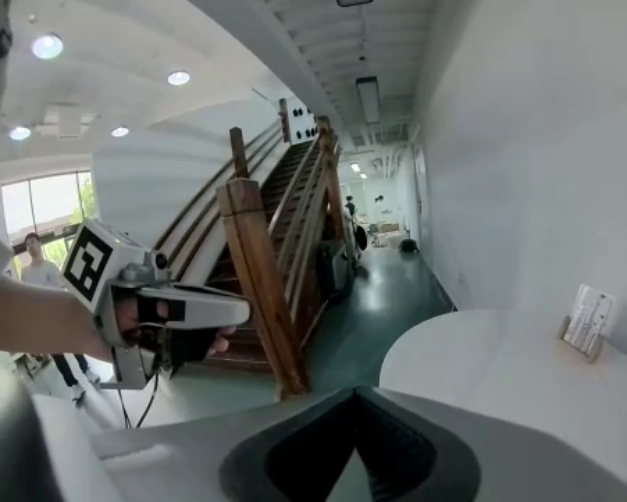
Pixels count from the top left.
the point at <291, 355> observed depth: 119.2 cm.
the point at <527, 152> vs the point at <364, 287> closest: The point at <527, 152>.
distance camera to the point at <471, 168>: 111.9 cm.
